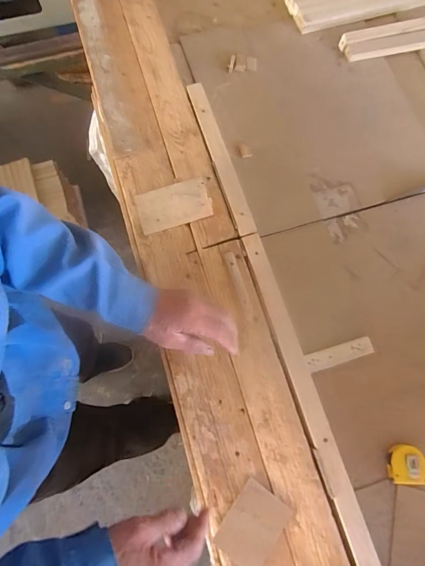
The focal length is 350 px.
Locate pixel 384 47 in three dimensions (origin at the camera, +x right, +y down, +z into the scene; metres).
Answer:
(0.374, -0.521, 0.742)

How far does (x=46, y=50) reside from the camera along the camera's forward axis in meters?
0.815

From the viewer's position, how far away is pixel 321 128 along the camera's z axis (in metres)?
0.713

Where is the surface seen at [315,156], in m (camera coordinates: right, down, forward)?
(0.206, -0.262, 0.702)

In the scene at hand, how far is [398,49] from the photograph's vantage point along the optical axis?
2.441 ft

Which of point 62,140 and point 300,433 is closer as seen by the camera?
point 300,433

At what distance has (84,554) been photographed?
394 millimetres

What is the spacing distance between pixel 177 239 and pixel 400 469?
1.645 feet

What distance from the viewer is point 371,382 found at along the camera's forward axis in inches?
24.91

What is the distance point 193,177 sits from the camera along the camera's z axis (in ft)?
2.099

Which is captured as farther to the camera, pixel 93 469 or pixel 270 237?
pixel 93 469

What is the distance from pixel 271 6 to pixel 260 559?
1.068 m

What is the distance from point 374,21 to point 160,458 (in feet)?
4.716

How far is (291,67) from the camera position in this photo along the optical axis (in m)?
0.739

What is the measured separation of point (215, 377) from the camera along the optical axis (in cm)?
58.2

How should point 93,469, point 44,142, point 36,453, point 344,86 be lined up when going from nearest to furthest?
point 36,453
point 344,86
point 93,469
point 44,142

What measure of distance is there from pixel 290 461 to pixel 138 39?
33.30 inches

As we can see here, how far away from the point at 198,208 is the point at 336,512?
1.683ft

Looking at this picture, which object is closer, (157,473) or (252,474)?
(252,474)

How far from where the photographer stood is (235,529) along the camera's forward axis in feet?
1.787

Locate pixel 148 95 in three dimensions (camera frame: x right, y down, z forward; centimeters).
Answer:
(-12.9, -37.5, 65.7)

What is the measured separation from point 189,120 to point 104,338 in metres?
0.941

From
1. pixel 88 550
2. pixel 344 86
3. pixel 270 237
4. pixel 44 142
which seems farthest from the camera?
pixel 44 142
